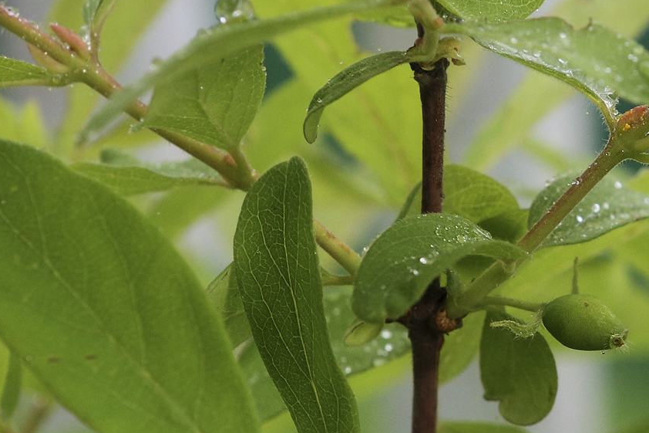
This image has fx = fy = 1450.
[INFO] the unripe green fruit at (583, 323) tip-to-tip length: 0.5 inches
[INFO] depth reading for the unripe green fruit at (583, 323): 7.5 inches
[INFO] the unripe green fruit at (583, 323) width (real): 0.3 inches
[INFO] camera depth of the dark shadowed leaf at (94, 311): 7.1 inches
